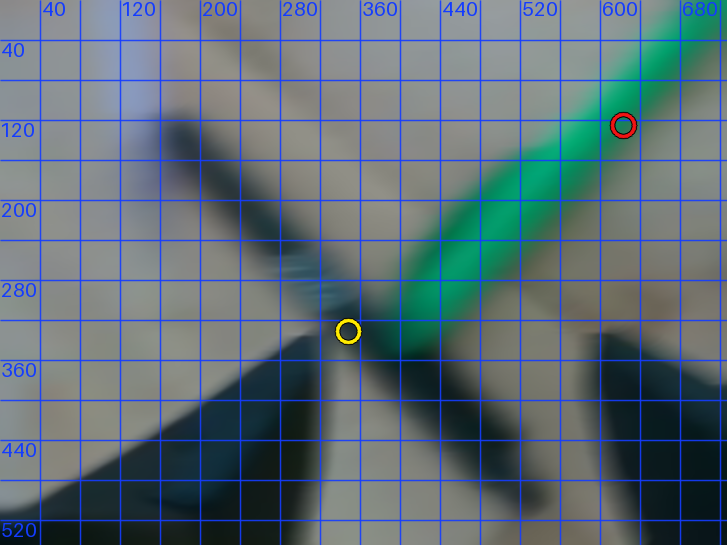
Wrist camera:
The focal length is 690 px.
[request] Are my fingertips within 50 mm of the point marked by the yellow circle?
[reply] Nope
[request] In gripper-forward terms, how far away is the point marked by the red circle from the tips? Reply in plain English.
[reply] Along where the gripper points, the separation between its tips and the point marked by the red circle is 40 mm.
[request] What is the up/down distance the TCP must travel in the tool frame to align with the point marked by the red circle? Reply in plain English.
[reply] The up/down move of the end effector in its own frame that lines it up with the point marked by the red circle is 31 mm up.
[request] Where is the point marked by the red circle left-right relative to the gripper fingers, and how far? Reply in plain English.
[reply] The left-right offset of the point marked by the red circle with respect to the end effector is 32 mm to the right.
